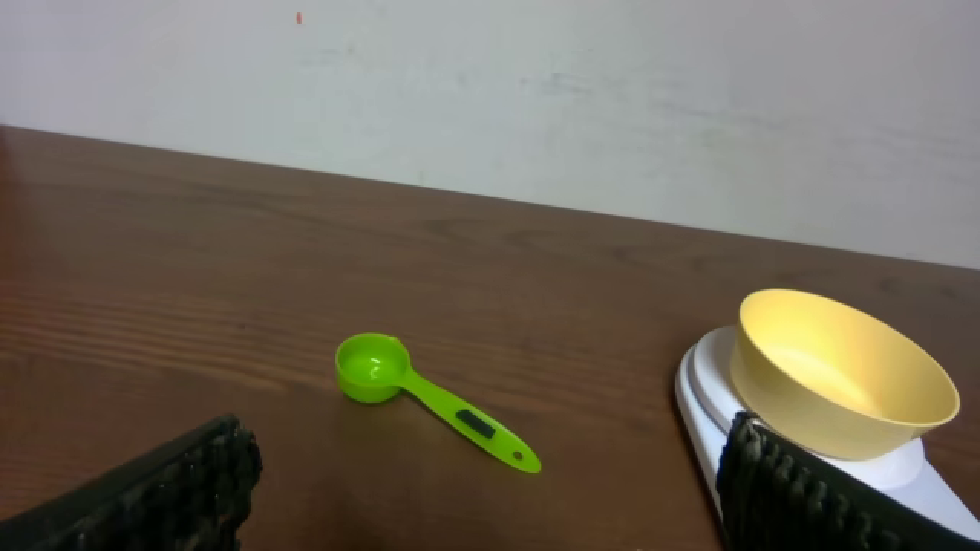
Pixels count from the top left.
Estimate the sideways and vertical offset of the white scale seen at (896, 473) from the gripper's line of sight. right 23 cm / down 16 cm
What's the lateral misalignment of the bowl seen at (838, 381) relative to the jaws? right 23 cm
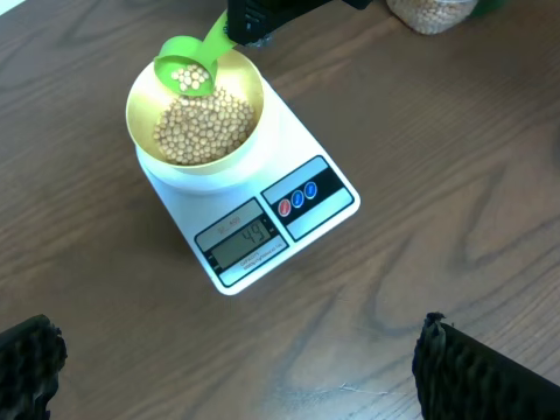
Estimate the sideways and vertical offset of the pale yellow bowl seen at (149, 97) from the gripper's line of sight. left 8 cm / up 1 cm
